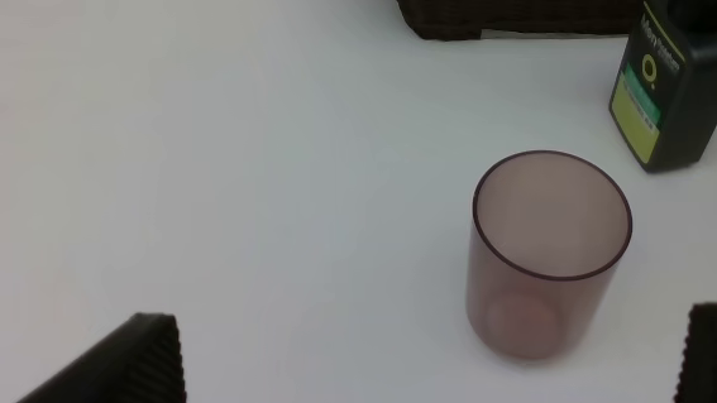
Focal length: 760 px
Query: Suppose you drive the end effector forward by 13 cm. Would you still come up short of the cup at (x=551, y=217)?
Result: yes
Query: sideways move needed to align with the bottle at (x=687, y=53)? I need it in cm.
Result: 14 cm to the right
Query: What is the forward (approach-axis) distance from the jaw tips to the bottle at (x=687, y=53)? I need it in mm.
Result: 276 mm
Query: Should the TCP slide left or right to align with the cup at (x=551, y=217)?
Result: right
